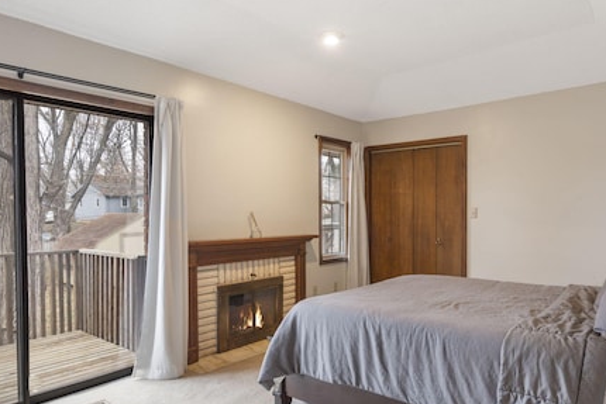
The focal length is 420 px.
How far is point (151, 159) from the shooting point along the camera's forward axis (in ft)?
11.3

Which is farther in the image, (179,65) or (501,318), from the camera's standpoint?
(179,65)

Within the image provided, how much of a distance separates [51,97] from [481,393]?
10.4ft

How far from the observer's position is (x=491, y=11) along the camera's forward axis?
292 cm

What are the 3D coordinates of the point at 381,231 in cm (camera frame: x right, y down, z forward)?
(101, 39, 532)

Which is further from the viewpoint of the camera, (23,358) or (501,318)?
(23,358)

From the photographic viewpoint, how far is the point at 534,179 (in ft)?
13.3

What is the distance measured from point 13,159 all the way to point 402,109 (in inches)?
150

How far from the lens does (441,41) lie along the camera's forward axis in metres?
3.47

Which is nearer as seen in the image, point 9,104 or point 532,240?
point 9,104

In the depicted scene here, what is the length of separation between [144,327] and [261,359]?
104cm

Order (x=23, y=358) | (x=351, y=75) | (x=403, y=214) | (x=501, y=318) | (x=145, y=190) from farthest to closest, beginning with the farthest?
(x=403, y=214) → (x=351, y=75) → (x=145, y=190) → (x=23, y=358) → (x=501, y=318)

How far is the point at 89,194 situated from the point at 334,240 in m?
2.82

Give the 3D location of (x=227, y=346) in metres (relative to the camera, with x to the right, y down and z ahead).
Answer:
(-0.69, 1.35, 3.85)

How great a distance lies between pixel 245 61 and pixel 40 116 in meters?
1.67

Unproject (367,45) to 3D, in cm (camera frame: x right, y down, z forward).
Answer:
(55, -131, 359)

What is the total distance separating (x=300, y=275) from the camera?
456 cm

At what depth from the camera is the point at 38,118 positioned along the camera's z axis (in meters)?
3.36

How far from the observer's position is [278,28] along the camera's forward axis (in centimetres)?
328

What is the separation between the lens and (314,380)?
2.46 meters

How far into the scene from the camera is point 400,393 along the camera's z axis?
205 centimetres

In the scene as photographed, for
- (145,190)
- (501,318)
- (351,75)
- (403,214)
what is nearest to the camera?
(501,318)

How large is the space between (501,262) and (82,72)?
409 centimetres
